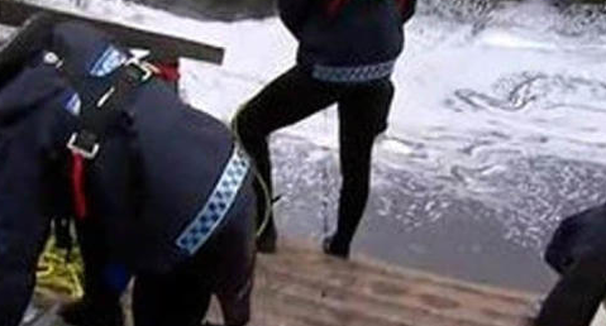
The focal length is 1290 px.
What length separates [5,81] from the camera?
2.73 m

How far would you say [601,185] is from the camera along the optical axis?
610 centimetres

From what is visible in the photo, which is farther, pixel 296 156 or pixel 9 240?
pixel 296 156

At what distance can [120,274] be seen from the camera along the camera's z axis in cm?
323

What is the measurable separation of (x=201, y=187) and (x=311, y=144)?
136 inches

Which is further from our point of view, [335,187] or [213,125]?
[335,187]

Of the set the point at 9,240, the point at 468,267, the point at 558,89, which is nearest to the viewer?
the point at 9,240

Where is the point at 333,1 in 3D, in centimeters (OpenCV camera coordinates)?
(10, -54, 430)

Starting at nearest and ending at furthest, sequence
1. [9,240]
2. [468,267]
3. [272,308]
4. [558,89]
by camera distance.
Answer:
[9,240] < [272,308] < [468,267] < [558,89]

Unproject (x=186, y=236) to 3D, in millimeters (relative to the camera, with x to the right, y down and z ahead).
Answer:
(-266, 169, 2940)

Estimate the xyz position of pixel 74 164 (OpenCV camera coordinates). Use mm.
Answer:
(-490, 4, 2735)

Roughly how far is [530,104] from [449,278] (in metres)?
2.20

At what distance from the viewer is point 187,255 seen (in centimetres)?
300

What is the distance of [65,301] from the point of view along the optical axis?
3636 mm

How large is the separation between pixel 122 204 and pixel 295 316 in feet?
4.09

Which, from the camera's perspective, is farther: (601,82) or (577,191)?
(601,82)

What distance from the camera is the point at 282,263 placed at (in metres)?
4.63

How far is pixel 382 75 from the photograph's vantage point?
4456mm

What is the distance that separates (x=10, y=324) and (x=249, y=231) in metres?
0.60

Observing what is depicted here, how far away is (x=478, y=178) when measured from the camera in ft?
20.0

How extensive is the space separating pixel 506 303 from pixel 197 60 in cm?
144

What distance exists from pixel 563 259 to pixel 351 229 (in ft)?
4.41

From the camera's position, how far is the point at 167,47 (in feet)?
15.1
